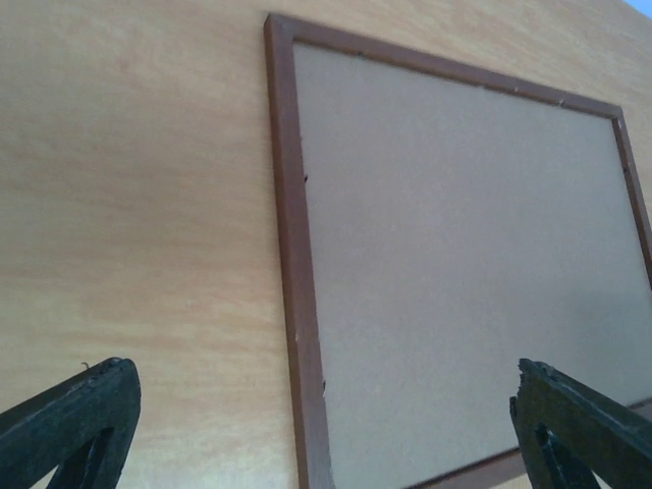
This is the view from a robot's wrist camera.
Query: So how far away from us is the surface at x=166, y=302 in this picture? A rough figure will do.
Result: around 0.22 m
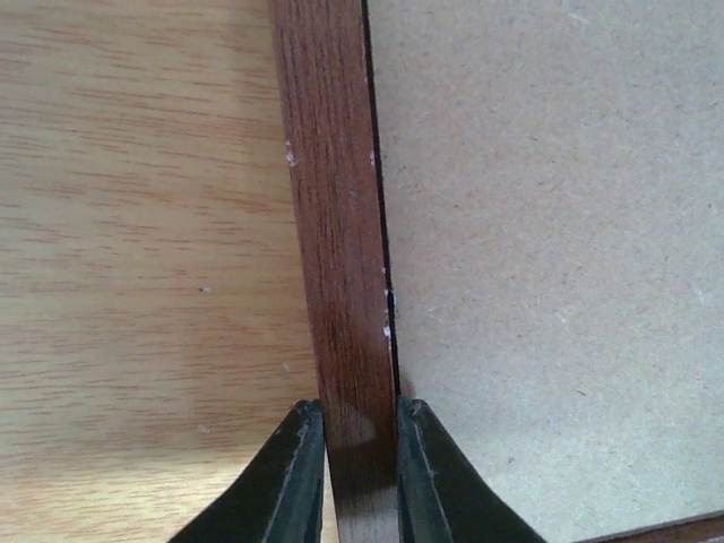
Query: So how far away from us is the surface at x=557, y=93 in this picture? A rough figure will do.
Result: around 0.09 m
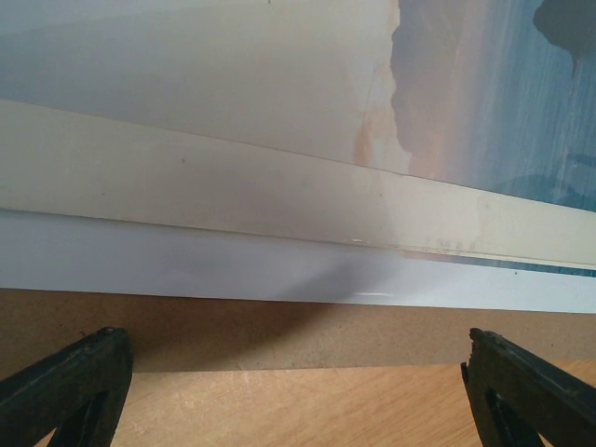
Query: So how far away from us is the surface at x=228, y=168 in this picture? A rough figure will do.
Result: around 0.10 m
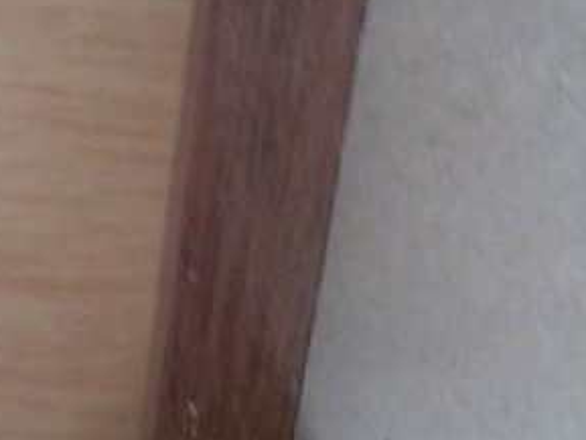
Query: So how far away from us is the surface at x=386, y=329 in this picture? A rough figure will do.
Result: around 0.09 m
